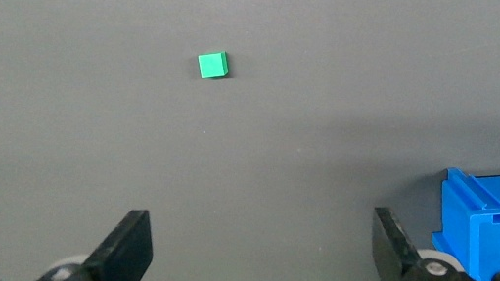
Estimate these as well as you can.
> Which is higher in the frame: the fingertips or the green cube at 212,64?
The green cube at 212,64.
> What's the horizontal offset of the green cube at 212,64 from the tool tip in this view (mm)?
Left: 102 mm.
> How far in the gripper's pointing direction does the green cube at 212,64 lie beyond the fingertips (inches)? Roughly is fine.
About 16 in.
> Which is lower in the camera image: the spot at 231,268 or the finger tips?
The spot at 231,268.
